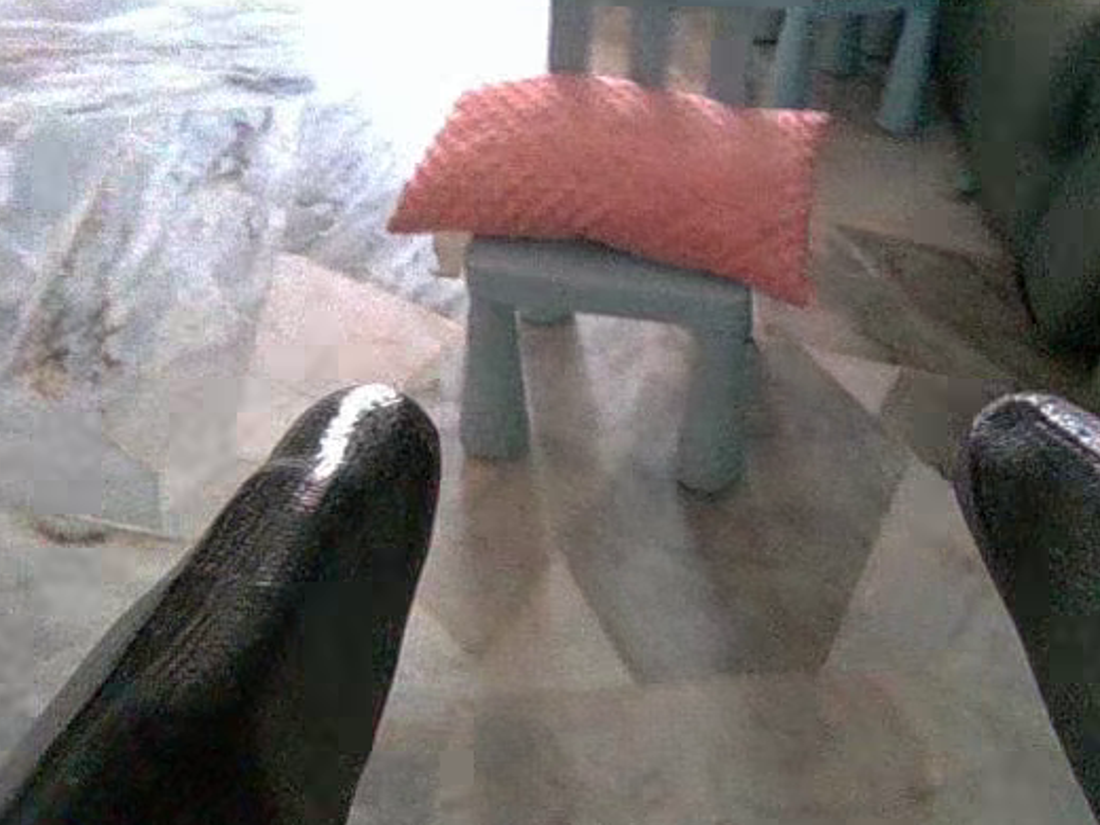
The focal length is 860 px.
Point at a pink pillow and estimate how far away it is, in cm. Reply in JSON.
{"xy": [677, 178], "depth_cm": 84.3}
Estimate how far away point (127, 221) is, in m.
1.38
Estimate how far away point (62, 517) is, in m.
0.98
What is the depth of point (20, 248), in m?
1.31
